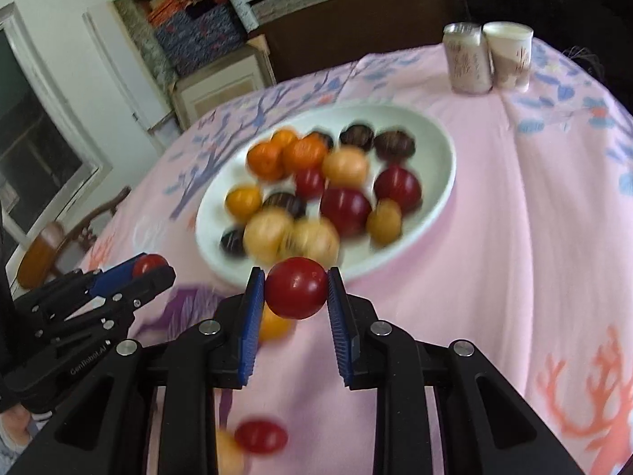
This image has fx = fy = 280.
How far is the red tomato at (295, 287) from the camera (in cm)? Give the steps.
Actual size ~ 2.7 cm
Opposite edges: (293, 318), (298, 256)
Size in the image = sqrt((298 - 293)**2 + (318 - 256)**2) = 62 px
Depth = focal length * actual size / size in the image = 280 * 2.7 / 62 = 12.2 cm
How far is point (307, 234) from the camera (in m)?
0.18
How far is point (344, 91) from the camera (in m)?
0.43
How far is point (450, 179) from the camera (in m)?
0.17
